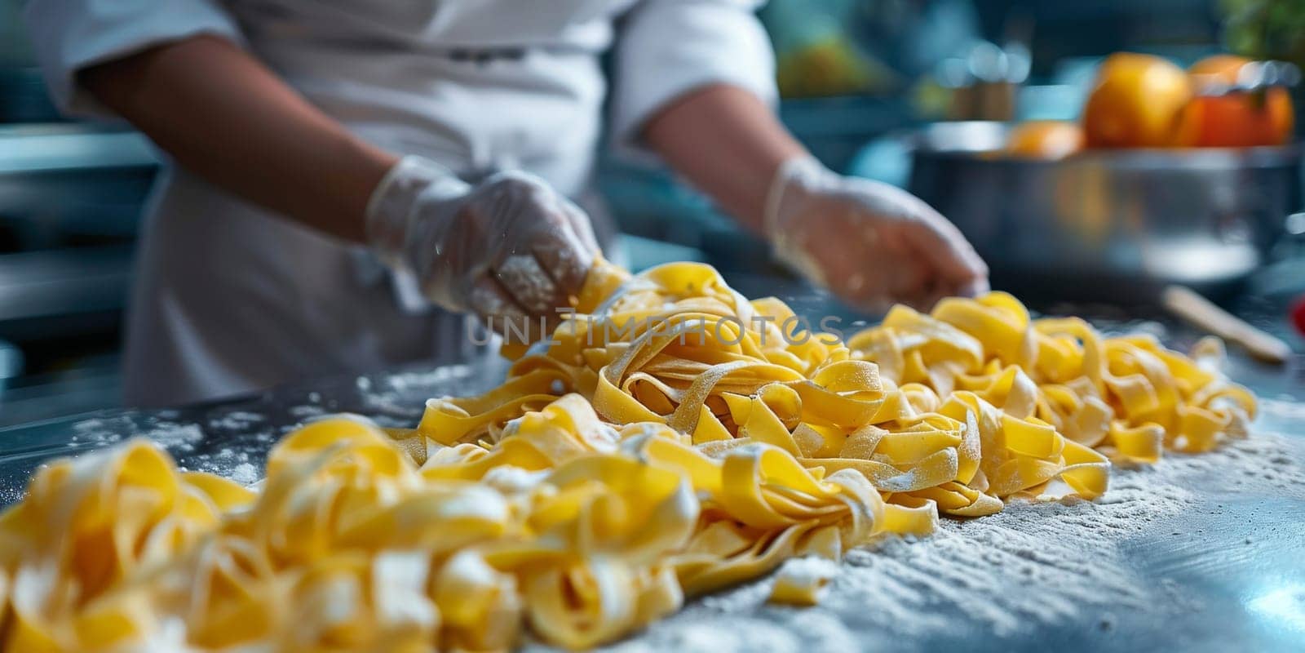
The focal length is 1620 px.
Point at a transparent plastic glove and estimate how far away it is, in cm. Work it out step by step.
Location: (482, 241)
Edge pixels: (367, 206), (586, 272)
Size in pixels = √((586 - 367)² + (272 - 206)²) = 229 px
Physical size ≈ 12.8 cm
Distance from the camera = focal length · physical size / size in pixels = 1620 · 12.8 / 229 = 90.6 cm
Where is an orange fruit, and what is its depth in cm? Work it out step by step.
Location: (1135, 102)
Edge pixels: (1083, 134), (1187, 75)
Size in pixels = √((1187 - 1083)² + (134 - 75)²) = 120 px
Physical size ≈ 8.8 cm
Distance from the camera = focal length · physical size / size in pixels = 1620 · 8.8 / 120 = 118.8 cm
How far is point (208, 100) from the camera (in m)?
0.991
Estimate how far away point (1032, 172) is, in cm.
114.1
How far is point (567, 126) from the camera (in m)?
1.180
